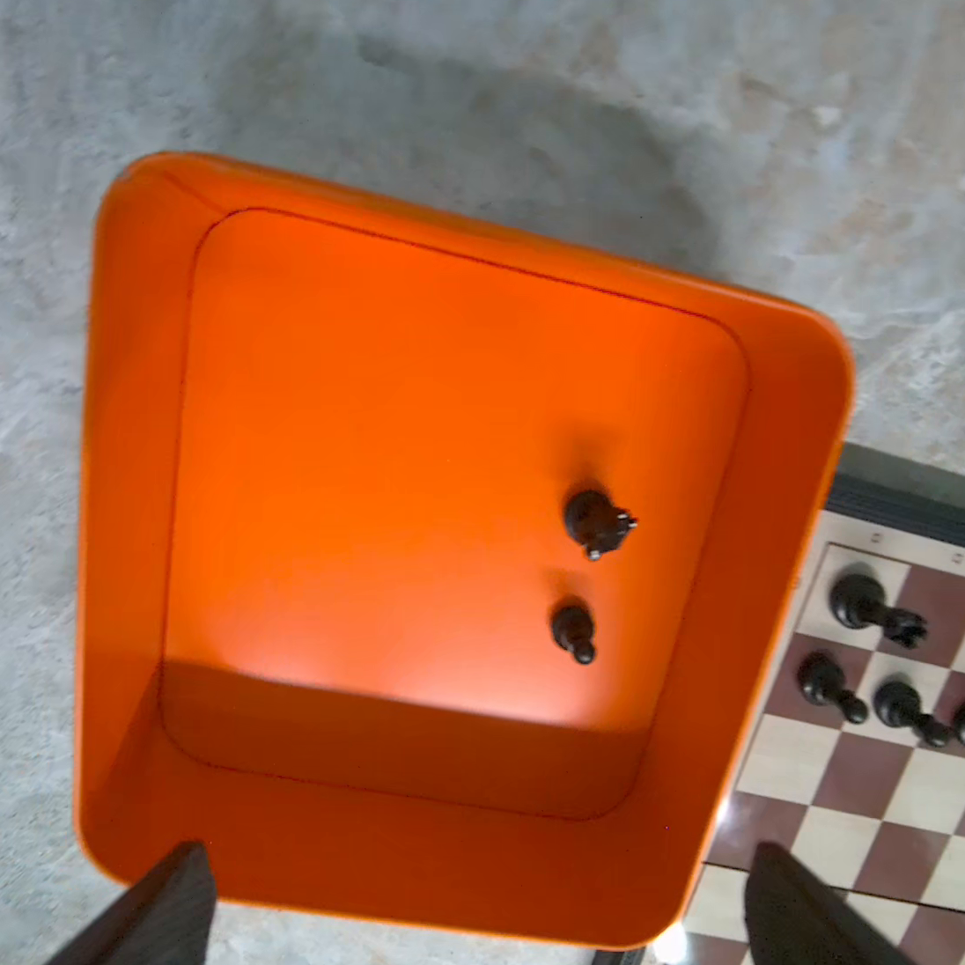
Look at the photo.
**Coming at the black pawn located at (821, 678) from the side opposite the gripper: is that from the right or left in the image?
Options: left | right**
right

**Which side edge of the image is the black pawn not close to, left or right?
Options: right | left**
left

